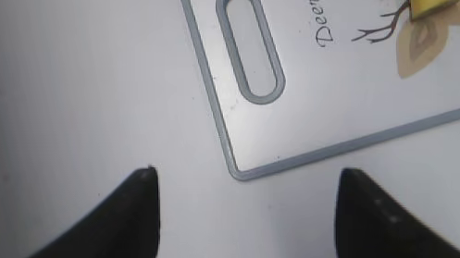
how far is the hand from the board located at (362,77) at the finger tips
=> 274 mm
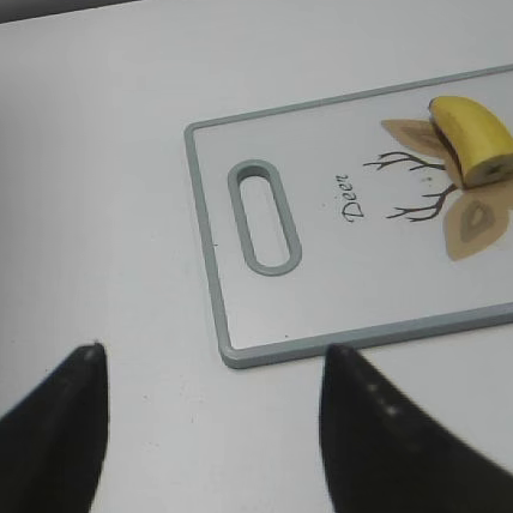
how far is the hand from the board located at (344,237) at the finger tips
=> 294 mm
